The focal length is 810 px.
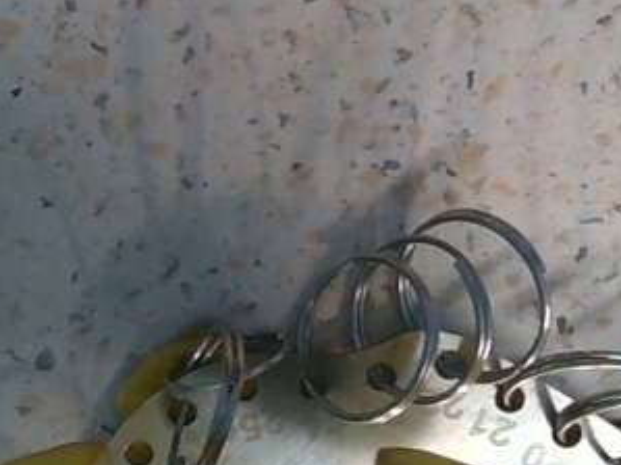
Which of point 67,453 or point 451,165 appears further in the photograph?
point 451,165

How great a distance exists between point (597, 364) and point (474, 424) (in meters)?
0.020

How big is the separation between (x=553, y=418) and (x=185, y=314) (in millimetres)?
56

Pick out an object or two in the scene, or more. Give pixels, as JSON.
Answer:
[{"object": "small split rings", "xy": [397, 308]}]

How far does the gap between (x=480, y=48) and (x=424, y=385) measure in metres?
0.049

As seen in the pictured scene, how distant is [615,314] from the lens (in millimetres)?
121

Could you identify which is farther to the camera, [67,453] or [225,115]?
[225,115]

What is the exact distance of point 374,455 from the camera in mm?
124

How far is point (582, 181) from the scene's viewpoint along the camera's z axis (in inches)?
4.67

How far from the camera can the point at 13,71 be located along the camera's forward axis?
0.116 m

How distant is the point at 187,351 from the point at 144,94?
0.039 meters

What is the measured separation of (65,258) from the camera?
0.119 metres

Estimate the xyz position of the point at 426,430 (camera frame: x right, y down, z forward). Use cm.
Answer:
(1.7, 2.9, 12.3)

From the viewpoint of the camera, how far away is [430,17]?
0.378 feet

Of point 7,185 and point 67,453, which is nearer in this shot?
point 67,453

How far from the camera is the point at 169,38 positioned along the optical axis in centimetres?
11.5

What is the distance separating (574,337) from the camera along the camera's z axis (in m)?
0.122

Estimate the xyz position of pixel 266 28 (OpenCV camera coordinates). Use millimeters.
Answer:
(-6, -29, 115)
